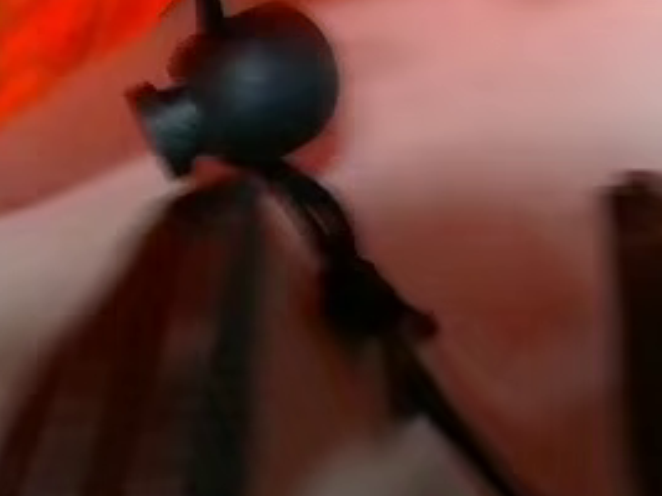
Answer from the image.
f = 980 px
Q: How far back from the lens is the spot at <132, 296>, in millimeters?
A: 77 millimeters
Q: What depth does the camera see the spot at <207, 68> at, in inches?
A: 3.7 inches
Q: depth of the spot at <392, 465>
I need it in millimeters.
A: 98 millimeters
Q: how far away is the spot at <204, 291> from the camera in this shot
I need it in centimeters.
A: 7.6 centimeters
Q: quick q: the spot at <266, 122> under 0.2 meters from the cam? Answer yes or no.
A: Yes
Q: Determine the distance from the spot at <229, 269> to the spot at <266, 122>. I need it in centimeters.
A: 2.2 centimeters
